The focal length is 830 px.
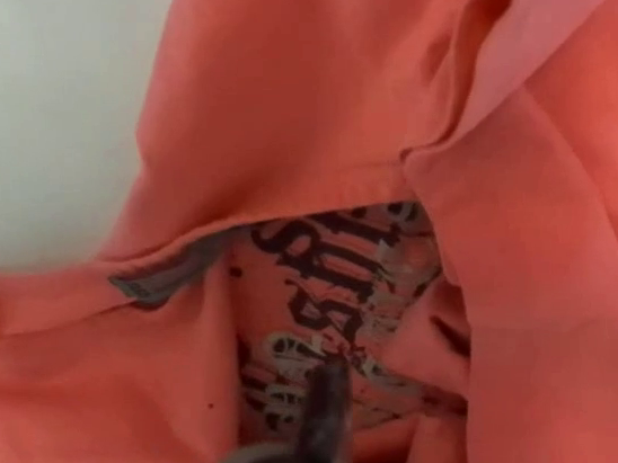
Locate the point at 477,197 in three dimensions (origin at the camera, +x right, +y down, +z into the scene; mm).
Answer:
(53, -11, 256)

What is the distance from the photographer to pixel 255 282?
0.333 m

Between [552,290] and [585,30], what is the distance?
0.081m

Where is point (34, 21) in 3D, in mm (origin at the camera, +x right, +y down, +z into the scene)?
(-96, -74, 313)

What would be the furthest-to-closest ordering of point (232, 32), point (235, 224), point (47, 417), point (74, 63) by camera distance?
1. point (47, 417)
2. point (74, 63)
3. point (235, 224)
4. point (232, 32)

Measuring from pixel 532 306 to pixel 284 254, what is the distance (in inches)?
4.07

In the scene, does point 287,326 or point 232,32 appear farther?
point 287,326

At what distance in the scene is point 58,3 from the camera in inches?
12.14

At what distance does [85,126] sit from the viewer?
32.8cm

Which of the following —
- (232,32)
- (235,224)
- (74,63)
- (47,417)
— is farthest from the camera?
(47,417)

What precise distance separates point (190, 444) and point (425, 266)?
0.459ft

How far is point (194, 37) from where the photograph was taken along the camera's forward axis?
0.249 m

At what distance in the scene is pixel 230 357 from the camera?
1.139ft

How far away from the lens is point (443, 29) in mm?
226

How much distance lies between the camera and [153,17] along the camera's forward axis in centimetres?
30.3

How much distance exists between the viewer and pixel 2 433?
1.213 ft

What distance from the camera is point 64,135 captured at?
33.2cm

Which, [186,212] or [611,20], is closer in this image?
[611,20]

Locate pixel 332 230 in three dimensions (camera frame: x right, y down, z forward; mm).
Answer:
(9, 0, 315)

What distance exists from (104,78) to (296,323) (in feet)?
0.386

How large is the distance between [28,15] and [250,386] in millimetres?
167

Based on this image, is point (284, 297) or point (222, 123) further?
point (284, 297)

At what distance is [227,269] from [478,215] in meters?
0.113
